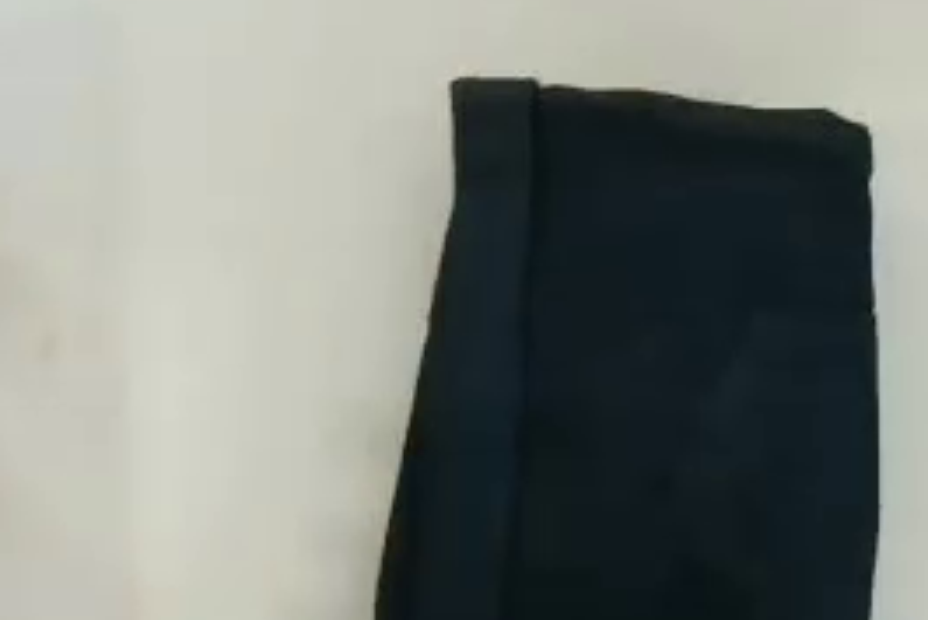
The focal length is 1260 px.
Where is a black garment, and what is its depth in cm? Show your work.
Position in the image: (635, 513)
Edges: (404, 469), (876, 504)
Size in the image = sqrt((876 - 404)^2 + (504 - 469)^2) = 473 px
Physical size: about 16.3 cm
Distance from the camera = focal length * physical size / size in the image = 1260 * 16.3 / 473 = 43.4 cm
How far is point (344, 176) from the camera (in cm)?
47.8
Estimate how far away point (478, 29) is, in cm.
49.0
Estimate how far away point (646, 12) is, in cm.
49.3
